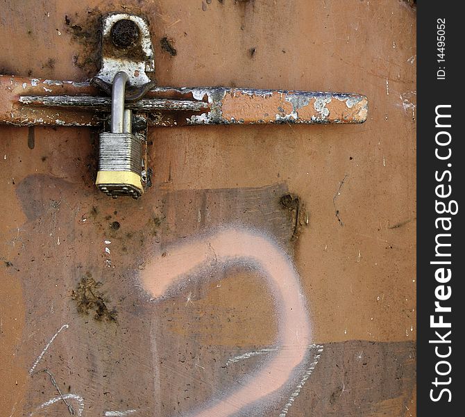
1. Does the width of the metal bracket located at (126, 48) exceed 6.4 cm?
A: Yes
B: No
B
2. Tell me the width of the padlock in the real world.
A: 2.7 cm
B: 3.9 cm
A
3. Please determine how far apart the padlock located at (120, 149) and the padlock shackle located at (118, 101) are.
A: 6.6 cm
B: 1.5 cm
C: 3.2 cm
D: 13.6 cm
C
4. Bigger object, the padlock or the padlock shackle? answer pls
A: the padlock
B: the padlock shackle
A
